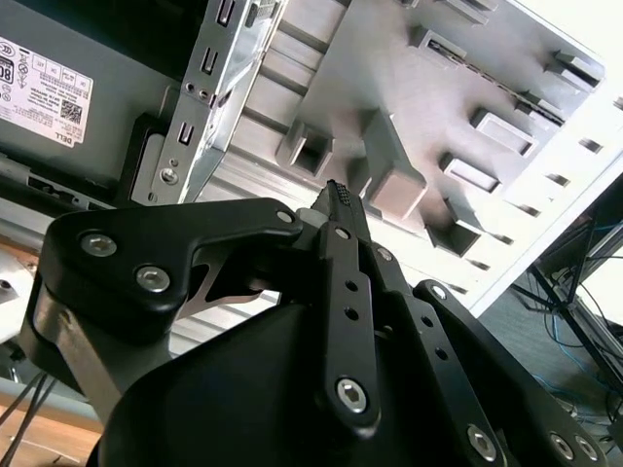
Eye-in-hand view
Depth to pixel [578, 98], please. In centimetres, please. Round it.
33 cm.
How far apart, point to point, are pixel [574, 195] and pixel [578, 98] in centimetres? Round it.
10 cm.
Is the separation between pixel [261, 391] and the camera under 10 cm? Yes or no?
Yes.
